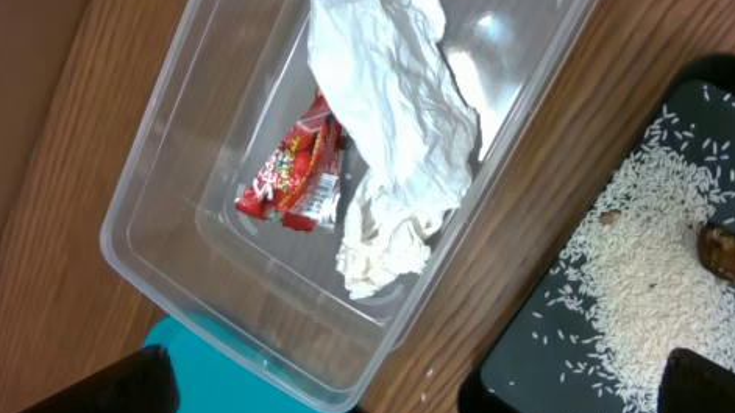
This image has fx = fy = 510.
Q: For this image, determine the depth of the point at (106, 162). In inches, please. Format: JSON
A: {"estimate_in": 17.6}
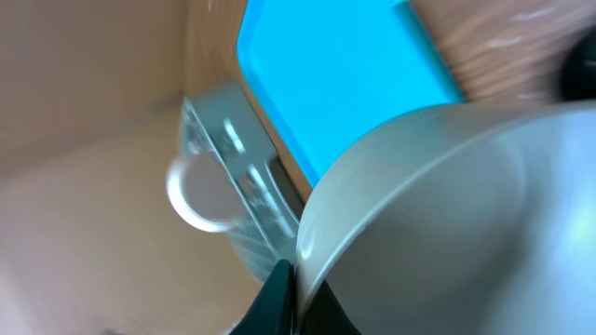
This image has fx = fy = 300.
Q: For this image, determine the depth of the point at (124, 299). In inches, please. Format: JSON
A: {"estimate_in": 37.6}
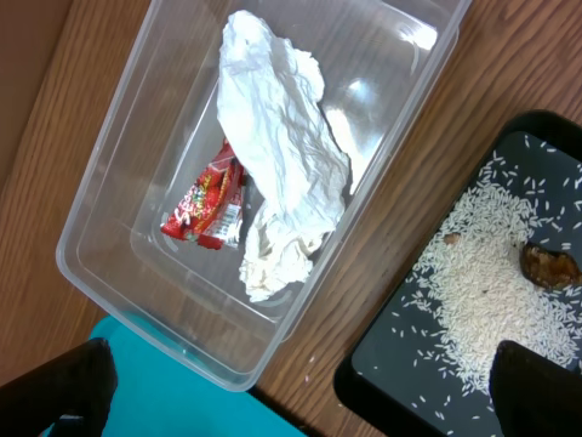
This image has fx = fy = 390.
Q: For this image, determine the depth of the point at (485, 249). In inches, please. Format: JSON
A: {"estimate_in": 12.3}
